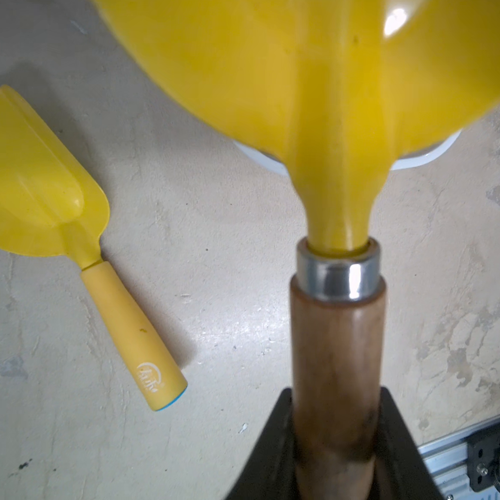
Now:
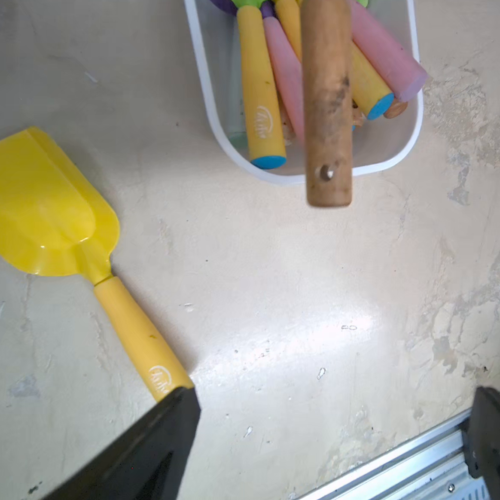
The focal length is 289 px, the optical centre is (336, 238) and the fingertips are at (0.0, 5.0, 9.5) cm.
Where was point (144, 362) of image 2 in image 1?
[133, 358]
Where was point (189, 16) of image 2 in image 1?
out of view
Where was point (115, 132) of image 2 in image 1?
[107, 96]
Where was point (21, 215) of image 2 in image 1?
out of view
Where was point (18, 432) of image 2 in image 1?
[6, 410]
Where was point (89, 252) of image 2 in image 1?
[76, 233]
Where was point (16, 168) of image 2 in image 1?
out of view
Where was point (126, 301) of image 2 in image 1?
[116, 289]
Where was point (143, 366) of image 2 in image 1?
[131, 361]
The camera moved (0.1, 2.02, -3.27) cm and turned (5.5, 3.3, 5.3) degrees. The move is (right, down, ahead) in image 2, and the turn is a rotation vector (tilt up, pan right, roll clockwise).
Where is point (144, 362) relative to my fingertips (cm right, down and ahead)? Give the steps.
In image 1: (133, 358)
Lens distortion: small
Without the rotation = (133, 358) rotated by (-5.5, -3.3, -5.3) degrees = (110, 420)
Disparity in y = 420 − 362 = 58 px
Pixels from centre = 420 − 238 = 182 px
Depth = (focal length × move down − pixels from centre × move ahead) / disparity = (289 × 2.02 − 182 × (-3.27)) / 58 = (583.78 − (-595.14)) / 58 = 1178.92 / 58 = 20.3 cm
Right of the camera ≈ -13.5 cm
Down from the camera ≈ 8.3 cm
Offset = (right, down, depth) − fingertips = (-13.5, 8.3, 20.3) − (0.0, 5.0, 9.5) = (-13.5, 3.3, 10.8) cm
Would closing now pinch that exact spot? no
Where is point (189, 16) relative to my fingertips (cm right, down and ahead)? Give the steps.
In image 1: out of view, so can't triangulate
Depth by eye ≈ 16.2 cm
Right of the camera ≈ -8.2 cm
Down from the camera ≈ -11.7 cm
Offset = (right, down, depth) − fingertips = (-8.2, -11.7, 16.2) − (0.0, 5.0, 9.5) = (-8.2, -16.7, 6.7) cm
Would closing now pinch that exact spot? no
